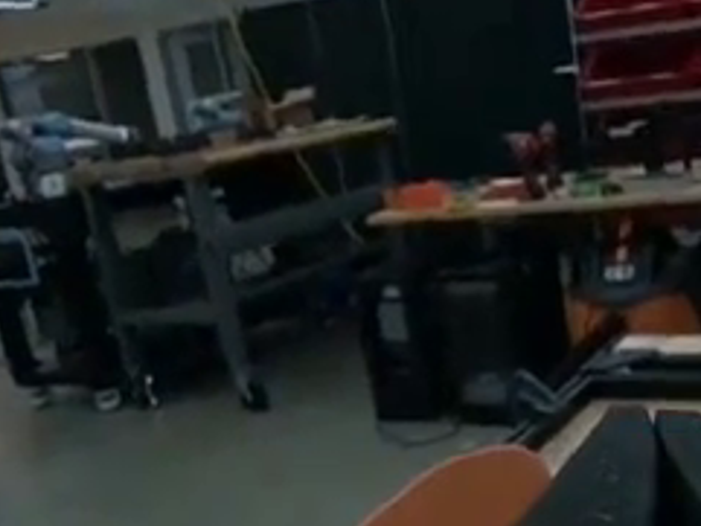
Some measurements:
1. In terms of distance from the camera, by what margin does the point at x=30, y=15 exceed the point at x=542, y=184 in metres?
around 2.63 m
